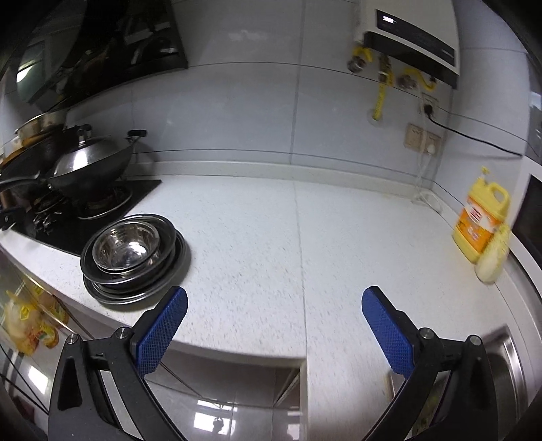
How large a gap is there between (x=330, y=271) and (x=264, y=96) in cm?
55.6

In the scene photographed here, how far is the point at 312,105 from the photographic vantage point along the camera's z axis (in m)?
0.579

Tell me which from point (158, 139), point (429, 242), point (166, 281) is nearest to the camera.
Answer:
point (166, 281)

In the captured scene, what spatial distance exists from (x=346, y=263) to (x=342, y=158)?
0.437 m

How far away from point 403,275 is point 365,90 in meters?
0.575

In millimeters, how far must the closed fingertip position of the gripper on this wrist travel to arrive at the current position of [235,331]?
168

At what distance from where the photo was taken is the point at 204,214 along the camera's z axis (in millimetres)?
492

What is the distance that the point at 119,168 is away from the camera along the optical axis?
0.465m

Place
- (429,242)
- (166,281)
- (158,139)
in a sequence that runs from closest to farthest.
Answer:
(166,281), (429,242), (158,139)

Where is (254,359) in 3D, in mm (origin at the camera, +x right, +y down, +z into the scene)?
(-22, 172, 236)

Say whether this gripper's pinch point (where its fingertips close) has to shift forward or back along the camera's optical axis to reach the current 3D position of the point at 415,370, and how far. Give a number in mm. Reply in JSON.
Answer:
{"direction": "back", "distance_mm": 83}

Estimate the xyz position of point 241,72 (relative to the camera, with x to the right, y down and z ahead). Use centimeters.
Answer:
(-9.5, -49.7, 52.6)

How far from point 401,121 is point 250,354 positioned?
31.49 inches

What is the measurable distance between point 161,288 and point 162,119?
0.629 m

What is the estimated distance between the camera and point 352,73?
19.65 inches

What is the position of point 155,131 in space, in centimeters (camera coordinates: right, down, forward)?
(-43.4, -36.4, 63.7)

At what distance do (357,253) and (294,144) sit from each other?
0.429 m

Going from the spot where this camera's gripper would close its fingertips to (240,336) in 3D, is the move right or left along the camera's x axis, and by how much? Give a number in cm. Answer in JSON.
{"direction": "left", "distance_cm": 4.2}

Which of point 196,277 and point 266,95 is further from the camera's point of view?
point 266,95

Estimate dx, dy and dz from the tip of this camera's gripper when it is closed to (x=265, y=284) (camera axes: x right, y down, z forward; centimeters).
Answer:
(-1.0, 5.3, 19.8)

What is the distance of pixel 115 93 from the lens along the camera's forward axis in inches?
20.94

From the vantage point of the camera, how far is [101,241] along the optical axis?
29.6 centimetres

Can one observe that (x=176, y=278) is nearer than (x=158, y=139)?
Yes

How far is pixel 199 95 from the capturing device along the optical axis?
0.569 m

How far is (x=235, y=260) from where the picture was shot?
14.59 inches

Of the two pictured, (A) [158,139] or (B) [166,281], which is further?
(A) [158,139]

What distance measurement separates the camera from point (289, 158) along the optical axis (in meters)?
0.686
